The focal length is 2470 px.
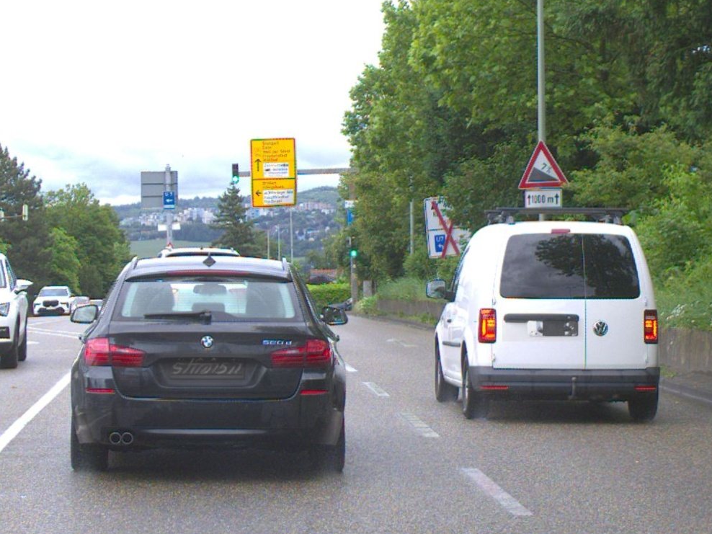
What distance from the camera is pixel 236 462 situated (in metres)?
16.8

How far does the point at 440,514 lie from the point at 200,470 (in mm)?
2784

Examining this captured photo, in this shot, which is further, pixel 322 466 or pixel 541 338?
pixel 541 338

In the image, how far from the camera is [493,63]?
50.9m

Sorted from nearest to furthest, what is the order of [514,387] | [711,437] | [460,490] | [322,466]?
[460,490] < [322,466] < [711,437] < [514,387]

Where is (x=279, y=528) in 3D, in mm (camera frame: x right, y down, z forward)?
(-394, 1338, 12704)

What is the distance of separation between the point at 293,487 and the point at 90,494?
4.41ft

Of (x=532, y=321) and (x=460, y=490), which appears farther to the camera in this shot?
(x=532, y=321)

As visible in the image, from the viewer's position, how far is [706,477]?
53.0ft

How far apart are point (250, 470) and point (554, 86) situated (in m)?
35.6

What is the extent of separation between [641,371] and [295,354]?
6.47m

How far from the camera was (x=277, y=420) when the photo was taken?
15338mm

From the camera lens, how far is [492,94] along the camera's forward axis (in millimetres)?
52069

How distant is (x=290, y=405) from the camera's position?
15254 mm

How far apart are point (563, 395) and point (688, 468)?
17.7 ft

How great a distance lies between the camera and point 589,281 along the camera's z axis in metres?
21.3

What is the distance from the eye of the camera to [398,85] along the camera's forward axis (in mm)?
79197

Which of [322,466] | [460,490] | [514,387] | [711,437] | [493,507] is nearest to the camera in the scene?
[493,507]

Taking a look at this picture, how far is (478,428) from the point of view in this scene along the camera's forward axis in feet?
66.2

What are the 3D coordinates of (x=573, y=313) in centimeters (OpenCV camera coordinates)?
(186, 40, 2125)

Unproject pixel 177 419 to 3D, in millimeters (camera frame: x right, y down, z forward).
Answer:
(-1105, 941, 15298)

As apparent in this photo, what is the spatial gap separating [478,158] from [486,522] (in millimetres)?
45002
